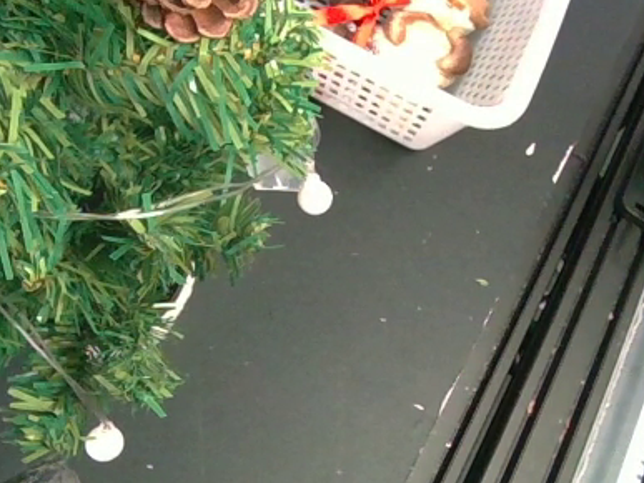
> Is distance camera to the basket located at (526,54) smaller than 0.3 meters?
no
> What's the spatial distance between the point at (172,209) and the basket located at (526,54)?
0.316 meters
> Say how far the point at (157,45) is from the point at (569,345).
0.384 meters
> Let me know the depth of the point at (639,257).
0.512 meters
